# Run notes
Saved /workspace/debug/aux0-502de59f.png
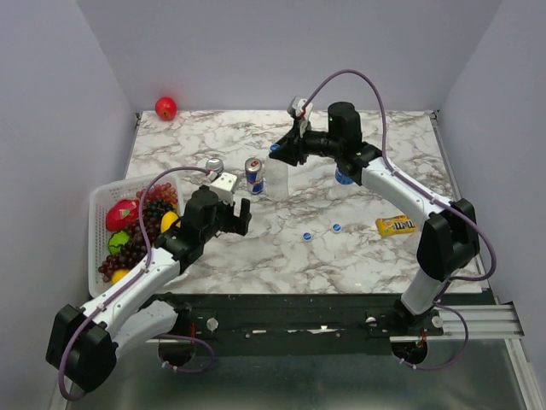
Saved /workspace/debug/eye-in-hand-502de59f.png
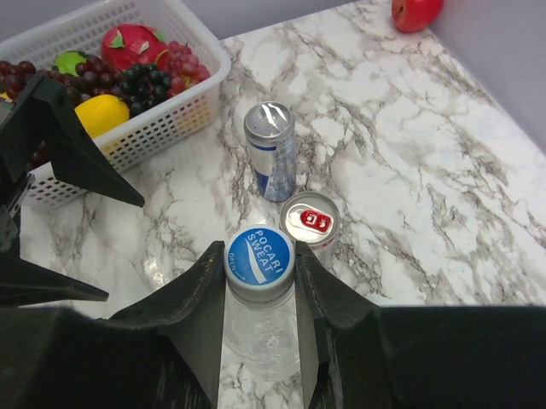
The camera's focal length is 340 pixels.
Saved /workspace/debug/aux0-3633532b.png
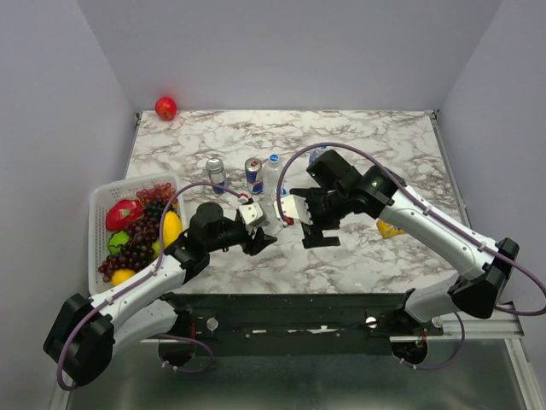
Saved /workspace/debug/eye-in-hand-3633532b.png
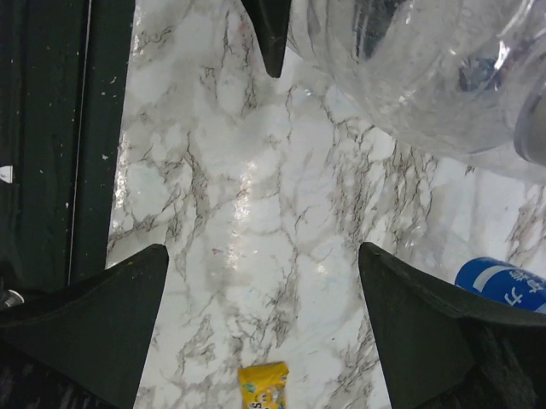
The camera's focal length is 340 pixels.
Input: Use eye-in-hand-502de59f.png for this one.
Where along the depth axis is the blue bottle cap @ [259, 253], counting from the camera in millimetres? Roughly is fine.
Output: 129
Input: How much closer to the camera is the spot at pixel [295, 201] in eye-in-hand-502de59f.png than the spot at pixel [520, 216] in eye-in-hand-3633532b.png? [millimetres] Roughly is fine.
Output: 130
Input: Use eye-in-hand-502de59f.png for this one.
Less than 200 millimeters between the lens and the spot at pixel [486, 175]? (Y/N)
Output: N.
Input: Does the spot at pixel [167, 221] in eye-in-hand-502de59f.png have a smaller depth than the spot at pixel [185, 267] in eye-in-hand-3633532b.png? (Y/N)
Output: N.
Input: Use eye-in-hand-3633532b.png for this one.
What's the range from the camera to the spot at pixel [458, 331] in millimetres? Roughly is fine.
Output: 69
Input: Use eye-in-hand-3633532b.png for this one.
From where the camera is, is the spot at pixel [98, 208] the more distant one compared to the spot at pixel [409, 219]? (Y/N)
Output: N.
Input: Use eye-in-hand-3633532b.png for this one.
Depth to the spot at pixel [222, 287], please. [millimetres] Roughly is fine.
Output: 374
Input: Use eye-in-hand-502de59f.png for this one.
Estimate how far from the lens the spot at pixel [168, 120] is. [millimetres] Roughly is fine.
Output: 432
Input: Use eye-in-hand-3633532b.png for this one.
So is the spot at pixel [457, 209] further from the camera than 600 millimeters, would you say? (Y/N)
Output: N.
